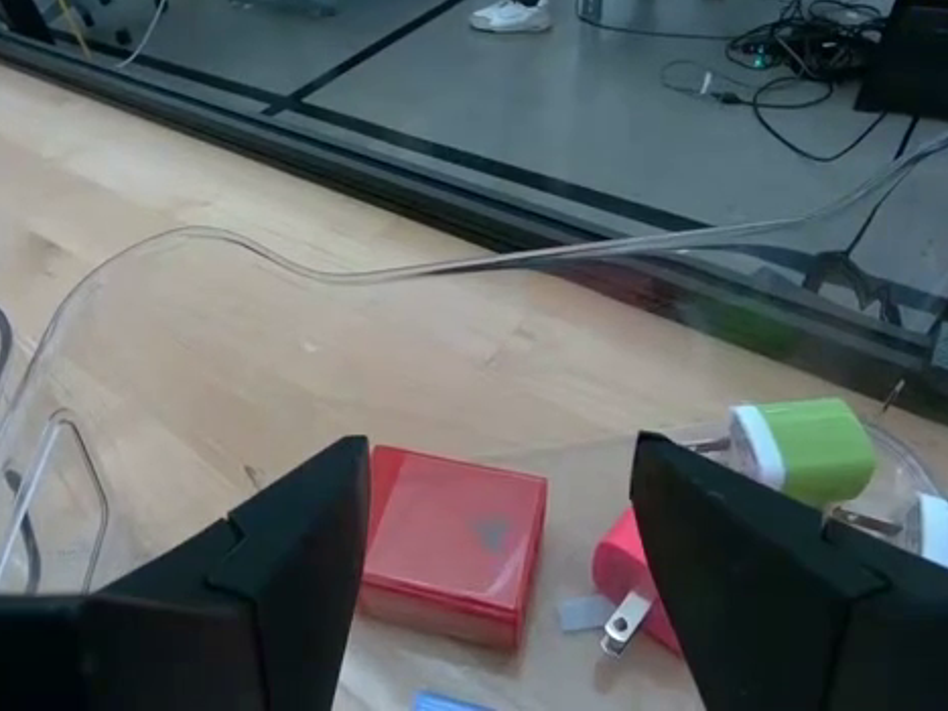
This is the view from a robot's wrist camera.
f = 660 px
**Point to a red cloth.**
I don't see the red cloth anywhere in the frame.

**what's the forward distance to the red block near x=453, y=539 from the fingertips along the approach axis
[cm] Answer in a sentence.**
It's 5.9 cm.

